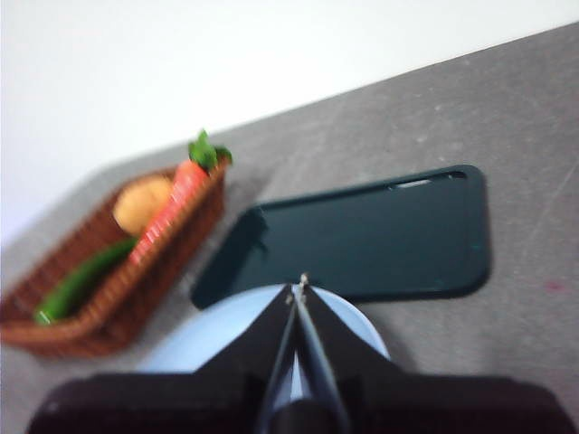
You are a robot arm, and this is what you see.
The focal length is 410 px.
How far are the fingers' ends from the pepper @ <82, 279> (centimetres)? Estimated at 39.7 centimetres.
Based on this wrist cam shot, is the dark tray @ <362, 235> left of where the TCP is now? no
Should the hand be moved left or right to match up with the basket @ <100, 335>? For the basket @ <100, 335>, it's left.
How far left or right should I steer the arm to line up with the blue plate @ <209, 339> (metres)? 0.070 metres left or so.
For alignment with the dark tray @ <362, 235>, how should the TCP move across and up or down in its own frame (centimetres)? It's 5.8 centimetres right and 7.6 centimetres down.
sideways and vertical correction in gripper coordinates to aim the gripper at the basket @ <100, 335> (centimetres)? The gripper should go 16.0 centimetres left and 14.1 centimetres down.
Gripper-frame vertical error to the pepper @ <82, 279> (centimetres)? The gripper's vertical error to the pepper @ <82, 279>, expressed in its own frame, is 15.3 centimetres down.
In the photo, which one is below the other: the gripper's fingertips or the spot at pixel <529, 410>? In the photo, the spot at pixel <529, 410> is below the gripper's fingertips.
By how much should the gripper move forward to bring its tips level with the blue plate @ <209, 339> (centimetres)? Roughly 16.3 centimetres ahead of the tips.
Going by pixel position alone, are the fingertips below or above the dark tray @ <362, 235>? In the frame, the fingertips are below the dark tray @ <362, 235>.
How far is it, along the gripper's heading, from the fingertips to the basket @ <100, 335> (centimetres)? Approximately 17.3 centimetres.
